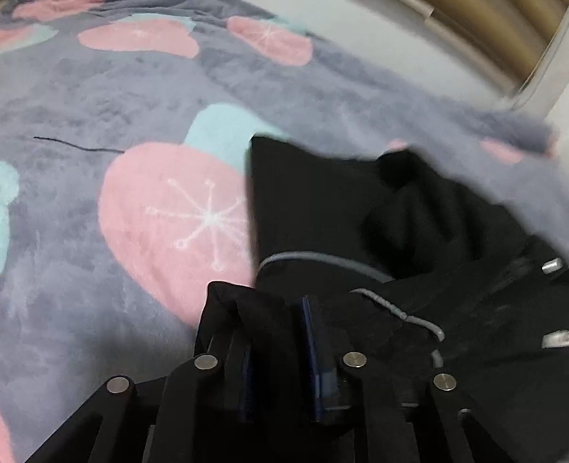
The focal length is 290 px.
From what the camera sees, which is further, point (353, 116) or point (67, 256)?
point (353, 116)

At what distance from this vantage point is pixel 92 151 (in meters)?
0.21

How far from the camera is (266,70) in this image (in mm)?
447

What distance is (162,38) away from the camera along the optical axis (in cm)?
39.4

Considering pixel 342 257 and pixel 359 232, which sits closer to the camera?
pixel 342 257

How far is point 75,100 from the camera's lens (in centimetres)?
24.0

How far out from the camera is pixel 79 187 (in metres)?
0.19

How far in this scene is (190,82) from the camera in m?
0.34

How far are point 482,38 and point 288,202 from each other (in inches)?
34.64

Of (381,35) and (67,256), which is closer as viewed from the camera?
(67,256)

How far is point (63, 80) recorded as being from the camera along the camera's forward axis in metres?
0.25

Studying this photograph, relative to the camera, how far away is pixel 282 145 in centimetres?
26.6

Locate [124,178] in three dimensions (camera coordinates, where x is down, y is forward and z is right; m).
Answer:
(-0.044, 0.213, -0.132)

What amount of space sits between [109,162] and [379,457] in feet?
0.87

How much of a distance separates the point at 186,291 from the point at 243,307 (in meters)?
0.09

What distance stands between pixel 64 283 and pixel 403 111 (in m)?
0.67

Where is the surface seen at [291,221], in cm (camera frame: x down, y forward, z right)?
(-0.7, 20.3, 0.5)

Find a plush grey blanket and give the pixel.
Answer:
[98, 104]

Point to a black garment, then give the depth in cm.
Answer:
(405, 237), 19.8 cm
